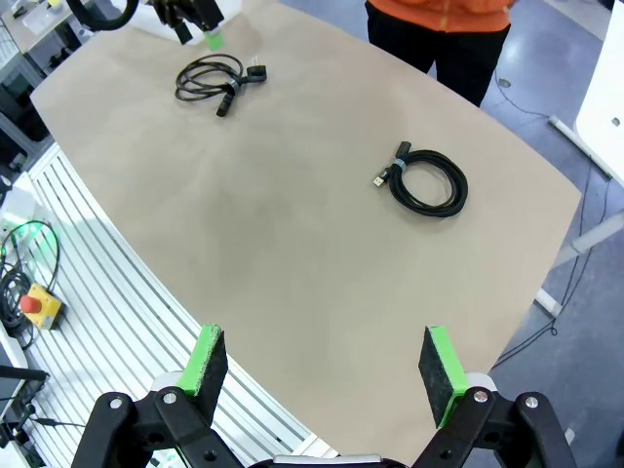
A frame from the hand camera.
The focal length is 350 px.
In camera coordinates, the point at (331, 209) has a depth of 0.525 m.
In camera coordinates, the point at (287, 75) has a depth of 0.621 m.
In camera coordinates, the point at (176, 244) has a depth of 0.519 m.
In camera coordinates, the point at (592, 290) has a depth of 1.309 m.
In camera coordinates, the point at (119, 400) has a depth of 0.088 m.
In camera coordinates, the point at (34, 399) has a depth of 0.574 m.
